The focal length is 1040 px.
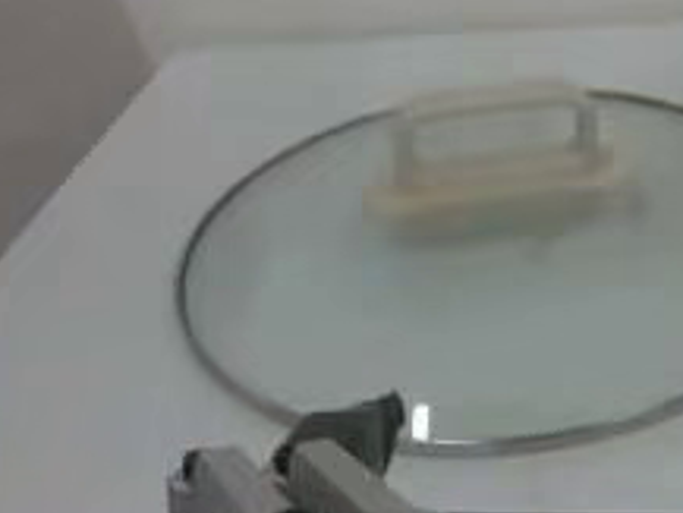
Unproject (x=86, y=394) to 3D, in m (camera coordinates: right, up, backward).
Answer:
(-0.090, -0.049, -0.413)

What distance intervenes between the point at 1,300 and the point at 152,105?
0.195m

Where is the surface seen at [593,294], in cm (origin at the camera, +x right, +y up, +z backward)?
(10.1, -1.5, -40.7)

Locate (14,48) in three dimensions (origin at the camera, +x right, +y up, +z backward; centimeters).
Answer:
(-21.5, 14.2, -74.8)

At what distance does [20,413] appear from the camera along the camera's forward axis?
1.350 feet

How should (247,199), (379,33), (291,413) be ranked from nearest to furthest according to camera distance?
(291,413) < (247,199) < (379,33)

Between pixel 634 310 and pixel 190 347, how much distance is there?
173 millimetres

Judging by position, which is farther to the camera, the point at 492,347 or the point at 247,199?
the point at 247,199

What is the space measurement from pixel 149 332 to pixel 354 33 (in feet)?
1.060

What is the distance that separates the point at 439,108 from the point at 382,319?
9.1cm

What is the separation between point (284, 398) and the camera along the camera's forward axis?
15.30 inches

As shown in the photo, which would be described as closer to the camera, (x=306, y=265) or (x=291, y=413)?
(x=291, y=413)

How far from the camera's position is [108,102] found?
0.757 meters

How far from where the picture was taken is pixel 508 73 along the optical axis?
60.1 cm

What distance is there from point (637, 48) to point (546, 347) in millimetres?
288

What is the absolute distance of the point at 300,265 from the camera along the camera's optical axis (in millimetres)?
460

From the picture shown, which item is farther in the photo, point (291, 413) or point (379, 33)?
point (379, 33)

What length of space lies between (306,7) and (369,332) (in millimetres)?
340

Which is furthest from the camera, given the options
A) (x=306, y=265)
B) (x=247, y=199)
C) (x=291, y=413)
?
(x=247, y=199)

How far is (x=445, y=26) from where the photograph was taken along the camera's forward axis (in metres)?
0.679

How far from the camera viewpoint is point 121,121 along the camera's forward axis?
619 mm

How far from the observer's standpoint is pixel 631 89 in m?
0.558

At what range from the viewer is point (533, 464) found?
0.340 meters
